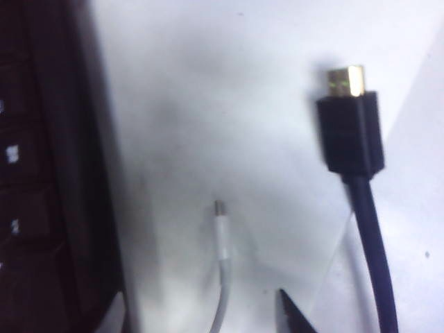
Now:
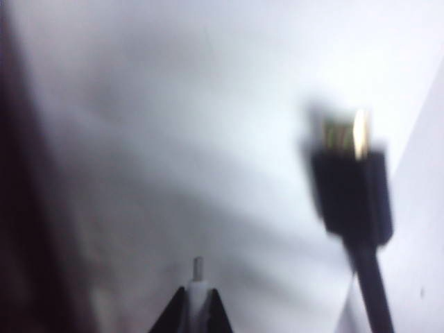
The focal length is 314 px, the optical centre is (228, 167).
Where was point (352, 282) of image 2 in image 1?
[350, 219]
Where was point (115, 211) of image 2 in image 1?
[151, 149]
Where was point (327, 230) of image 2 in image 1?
[328, 167]
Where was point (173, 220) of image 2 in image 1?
[198, 158]
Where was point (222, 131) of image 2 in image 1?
[242, 82]
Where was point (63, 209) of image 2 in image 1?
[110, 146]
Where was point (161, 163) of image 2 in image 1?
[190, 109]
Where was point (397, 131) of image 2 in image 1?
[395, 84]
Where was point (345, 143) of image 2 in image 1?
[343, 84]
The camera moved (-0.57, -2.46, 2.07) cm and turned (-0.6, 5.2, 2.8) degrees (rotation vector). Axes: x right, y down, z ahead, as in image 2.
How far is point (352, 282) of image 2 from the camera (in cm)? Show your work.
Same point in image 1: (350, 219)
Lens distortion: small
Corrected for the turn = (350, 219) rotated by (0.6, -5.2, -2.8) degrees = (320, 209)
Shift in y = 209 − 282 = -73 px
Pixels from centre = 209 − 167 = 42 px
Depth = (focal length × move down − pixels from centre × move ahead) ÷ shift = (314 × (-2.46) − 42 × 2.07) ÷ (-73) = (-772.44 − 86.94) ÷ (-73) = -859.38 ÷ (-73) = 11.8 cm
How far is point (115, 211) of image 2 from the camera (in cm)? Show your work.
Same point in image 1: (151, 149)
Lens distortion: small
Corrected for the turn = (151, 149) rotated by (0.6, -5.2, -2.8) degrees = (119, 150)
Shift in y = 150 − 211 = -61 px
Pixels from centre = 150 − 167 = -17 px
Depth = (focal length × move down − pixels from centre × move ahead) ÷ shift = (314 × (-2.46) − (-17) × 2.07) ÷ (-61) = (-772.44 − (-35.19)) ÷ (-61) = -737.25 ÷ (-61) = 12.1 cm
